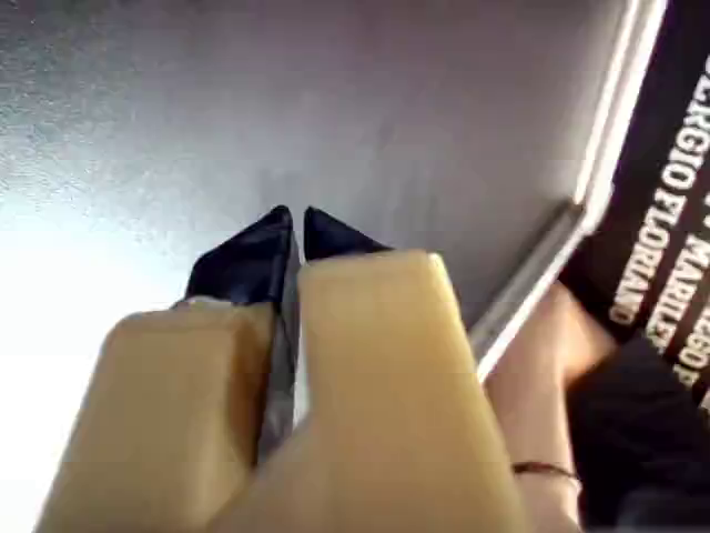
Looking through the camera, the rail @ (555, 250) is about 507 mm away.
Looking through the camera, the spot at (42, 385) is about 221 mm away.
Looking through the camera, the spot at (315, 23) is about 228 mm away.
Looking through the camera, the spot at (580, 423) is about 648 mm away.
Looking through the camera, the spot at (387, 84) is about 271 mm away.
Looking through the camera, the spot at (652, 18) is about 426 mm away.
